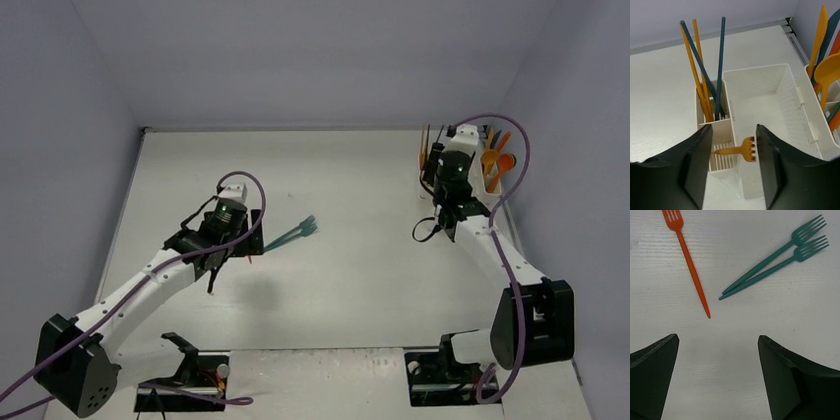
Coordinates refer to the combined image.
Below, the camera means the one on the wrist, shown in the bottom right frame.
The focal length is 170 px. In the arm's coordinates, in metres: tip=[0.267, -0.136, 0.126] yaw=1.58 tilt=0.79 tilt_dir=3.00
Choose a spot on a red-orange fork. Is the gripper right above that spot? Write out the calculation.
Red-orange fork: pixel (687, 258)
Going straight down, the gripper lands at: (709, 322)
Error right in the image ≈ -0.031 m
Error up in the image ≈ 0.089 m
Image right, in the arm's axes = (cos(yaw), sin(yaw)) = (cos(1.58), sin(1.58)) = (-0.009, 1.000)
Image up, in the arm's axes = (-sin(yaw), cos(yaw)) = (-1.000, -0.009)
Move = error right × image right + error up × image up = -0.031 × (-0.009, 1.000) + 0.089 × (-1.000, -0.009) = (-0.089, -0.032) m
Target = tip + move = (0.267, -0.136) + (-0.089, -0.032) = (0.178, -0.168) m
Length of the move = √((-0.089)² + (-0.032)²) = 0.095 m
Lined up (within 0.02 m)? 0.095 ≥ 0.02, so no
